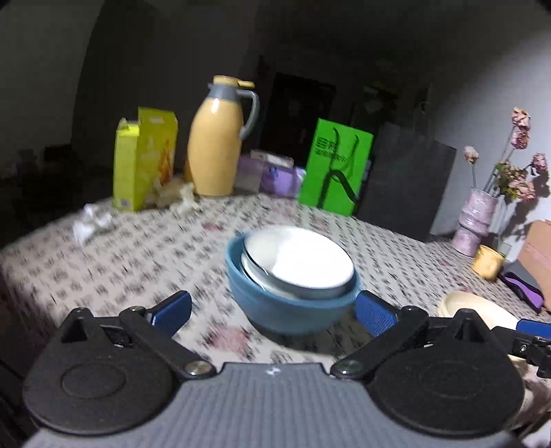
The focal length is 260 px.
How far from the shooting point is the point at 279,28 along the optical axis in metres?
3.058

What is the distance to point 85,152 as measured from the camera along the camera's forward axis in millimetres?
2259

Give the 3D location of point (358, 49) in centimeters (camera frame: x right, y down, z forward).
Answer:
(128.7, -273.3, 307.4)

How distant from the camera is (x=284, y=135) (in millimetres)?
4503

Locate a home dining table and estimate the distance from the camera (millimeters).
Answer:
[144,241], 374 millimeters

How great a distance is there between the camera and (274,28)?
118.80 inches

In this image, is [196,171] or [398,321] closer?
[398,321]

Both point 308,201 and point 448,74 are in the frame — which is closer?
point 308,201

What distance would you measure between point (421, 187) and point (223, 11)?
304.7 cm

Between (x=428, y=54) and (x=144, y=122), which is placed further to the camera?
(x=428, y=54)

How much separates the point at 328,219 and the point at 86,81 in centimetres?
284.2

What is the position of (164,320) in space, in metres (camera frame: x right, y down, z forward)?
(-0.051, 0.043, 0.108)

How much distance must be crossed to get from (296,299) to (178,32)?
3.392 m

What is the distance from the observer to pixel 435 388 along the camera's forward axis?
44 mm

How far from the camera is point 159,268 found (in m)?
0.324

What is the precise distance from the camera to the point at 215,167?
0.632m

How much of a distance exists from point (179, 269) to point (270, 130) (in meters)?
4.550

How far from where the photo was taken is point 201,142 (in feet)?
1.988
